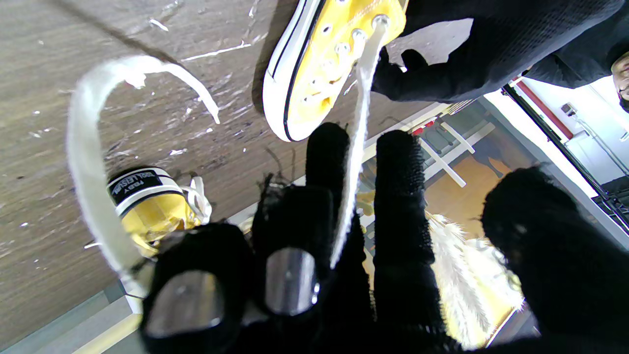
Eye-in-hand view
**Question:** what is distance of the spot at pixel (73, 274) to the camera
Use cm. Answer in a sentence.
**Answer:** From where the picture was taken, the spot at pixel (73, 274) is about 34.1 centimetres away.

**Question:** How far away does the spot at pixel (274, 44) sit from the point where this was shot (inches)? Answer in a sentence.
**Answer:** The distance from the camera to the spot at pixel (274, 44) is 8.8 inches.

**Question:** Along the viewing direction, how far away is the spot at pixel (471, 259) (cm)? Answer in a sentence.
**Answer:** The spot at pixel (471, 259) appears at a camera distance of 63.7 centimetres.

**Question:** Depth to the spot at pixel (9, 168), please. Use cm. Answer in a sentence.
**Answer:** The distance from the camera to the spot at pixel (9, 168) is 16.6 centimetres.

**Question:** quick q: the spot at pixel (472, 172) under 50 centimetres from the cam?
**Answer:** No.

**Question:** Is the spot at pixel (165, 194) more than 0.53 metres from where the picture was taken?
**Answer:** No.

